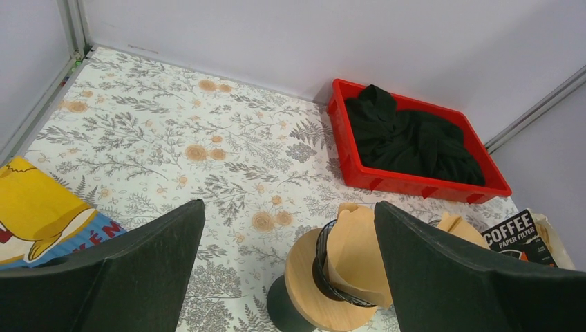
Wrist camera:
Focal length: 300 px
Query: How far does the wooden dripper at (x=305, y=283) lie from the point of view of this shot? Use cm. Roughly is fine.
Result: 32 cm
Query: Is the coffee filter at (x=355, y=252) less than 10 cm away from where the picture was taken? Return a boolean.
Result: False
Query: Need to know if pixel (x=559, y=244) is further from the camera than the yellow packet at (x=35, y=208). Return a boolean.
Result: True
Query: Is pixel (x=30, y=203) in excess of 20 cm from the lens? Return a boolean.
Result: True
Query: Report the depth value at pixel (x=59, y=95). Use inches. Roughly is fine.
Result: 21 in
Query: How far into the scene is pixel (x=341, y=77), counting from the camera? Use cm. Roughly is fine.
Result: 76 cm
